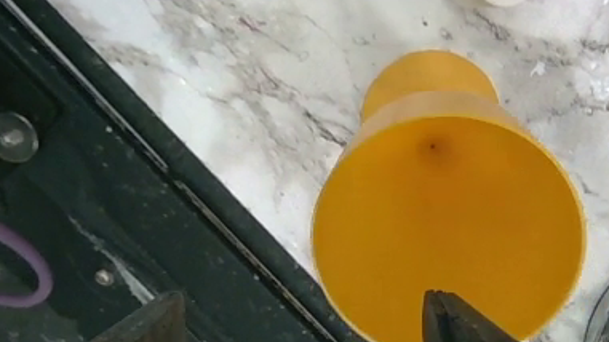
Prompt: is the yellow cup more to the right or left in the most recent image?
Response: Right.

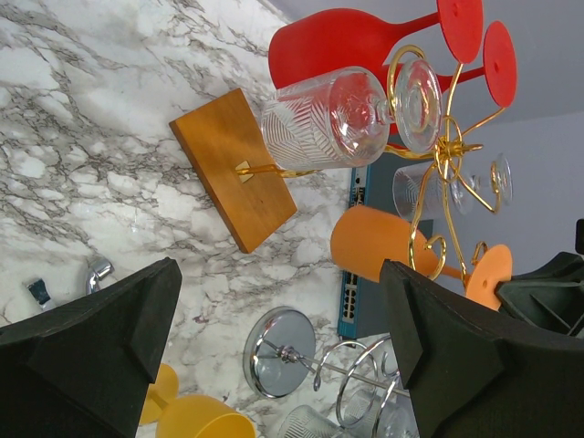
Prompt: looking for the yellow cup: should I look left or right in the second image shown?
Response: Left.

